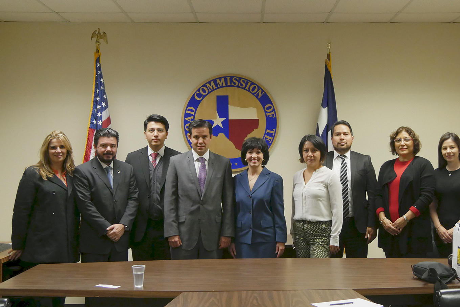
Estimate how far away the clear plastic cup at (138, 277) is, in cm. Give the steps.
Endpoints: (138, 264), (141, 287)
Physical size ≈ 11.9 cm
Size in the image = sqrt((141 - 138)^2 + (287 - 264)^2) = 23 px
Focal length ≈ 430 px
Distance = focal length * physical size / size in the image = 430 * 11.9 / 23 = 222.5 cm
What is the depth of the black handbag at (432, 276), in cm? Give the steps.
Endpoints: (414, 264), (447, 288)
Physical size ≈ 22.6 cm
Size in the image = sqrt((447 - 414)^2 + (288 - 264)^2) = 41 px
Distance = focal length * physical size / size in the image = 430 * 22.6 / 41 = 237.0 cm
